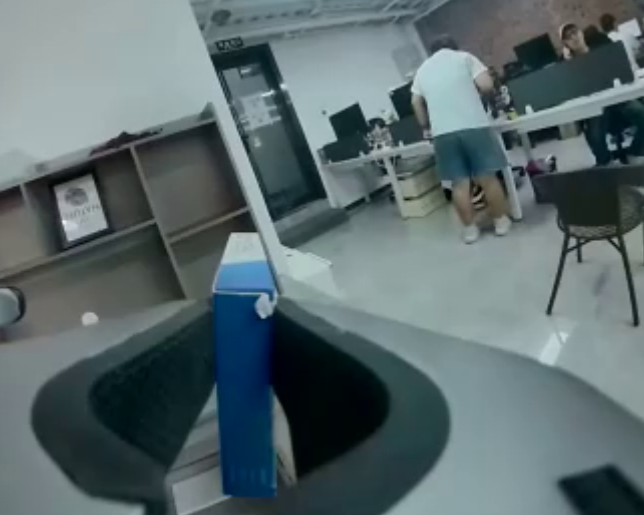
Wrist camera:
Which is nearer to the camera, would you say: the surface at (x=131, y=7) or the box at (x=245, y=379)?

Should be the box at (x=245, y=379).

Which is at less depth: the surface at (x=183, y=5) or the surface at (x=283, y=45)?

The surface at (x=183, y=5) is closer to the camera.

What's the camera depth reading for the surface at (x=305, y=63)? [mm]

Its depth is about 3560 mm.

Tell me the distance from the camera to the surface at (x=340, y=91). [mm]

3878 mm, roughly.

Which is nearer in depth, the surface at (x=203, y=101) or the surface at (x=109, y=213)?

The surface at (x=109, y=213), I think.

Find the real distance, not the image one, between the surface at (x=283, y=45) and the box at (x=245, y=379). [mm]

Somewhere around 4319 mm.

